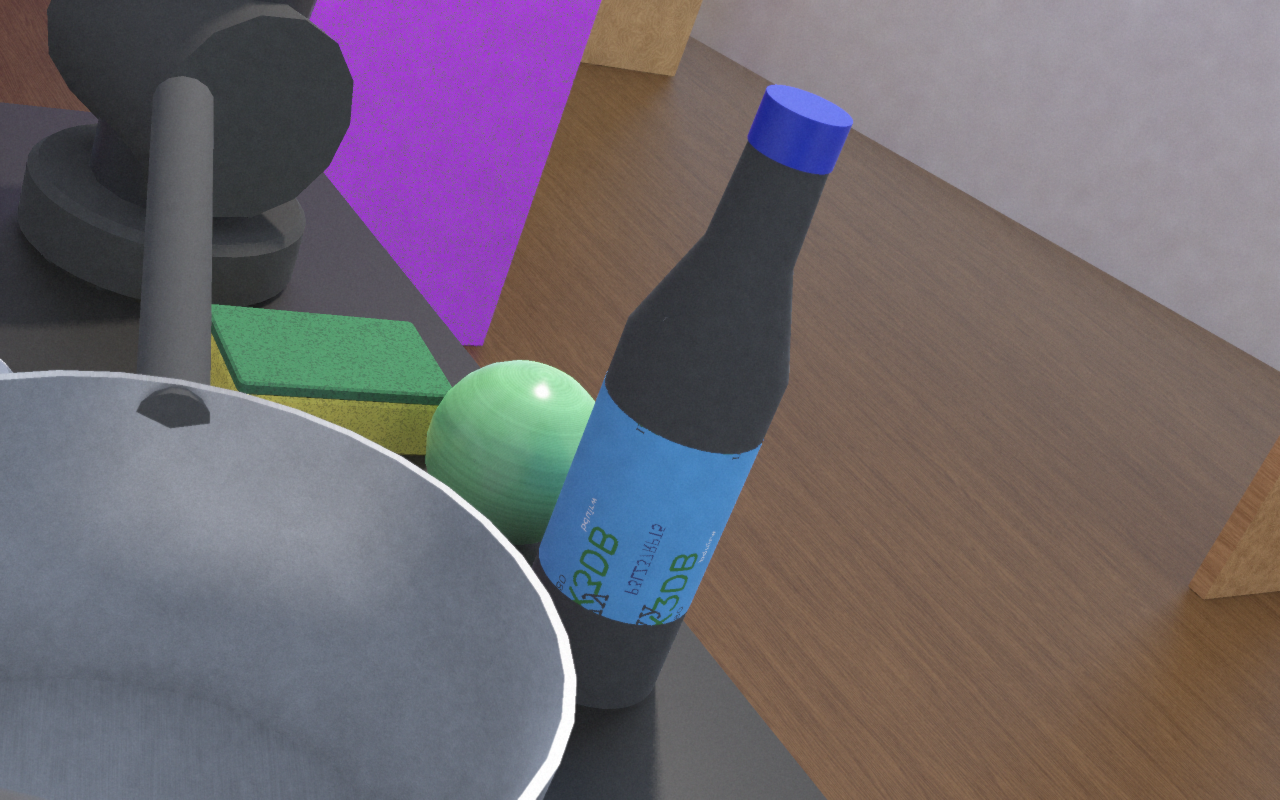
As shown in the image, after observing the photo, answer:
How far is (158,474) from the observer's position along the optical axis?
0.503 metres

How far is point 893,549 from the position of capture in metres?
2.270

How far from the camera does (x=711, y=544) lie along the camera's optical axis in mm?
598

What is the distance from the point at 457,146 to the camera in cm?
214.8

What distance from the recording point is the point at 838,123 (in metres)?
0.533

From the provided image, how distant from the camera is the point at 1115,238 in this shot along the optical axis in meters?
3.675

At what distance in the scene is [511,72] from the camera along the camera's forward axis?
2126 mm

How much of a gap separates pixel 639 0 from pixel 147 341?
3288 millimetres

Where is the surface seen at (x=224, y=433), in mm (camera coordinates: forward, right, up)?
(500, -124, -10)

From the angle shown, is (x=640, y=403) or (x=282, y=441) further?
(x=640, y=403)

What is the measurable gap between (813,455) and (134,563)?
195.8cm

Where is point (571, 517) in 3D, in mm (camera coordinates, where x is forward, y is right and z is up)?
(595, -24, -42)

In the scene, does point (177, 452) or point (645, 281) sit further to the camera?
point (645, 281)

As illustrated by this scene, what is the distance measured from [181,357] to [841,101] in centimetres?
362.7

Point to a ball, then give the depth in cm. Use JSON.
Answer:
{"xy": [509, 443], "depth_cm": 64.4}

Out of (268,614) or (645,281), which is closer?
(268,614)

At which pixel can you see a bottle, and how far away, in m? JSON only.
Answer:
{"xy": [685, 411], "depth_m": 0.559}

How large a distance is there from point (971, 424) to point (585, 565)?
2.204m

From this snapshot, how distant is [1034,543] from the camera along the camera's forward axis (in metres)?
2.433
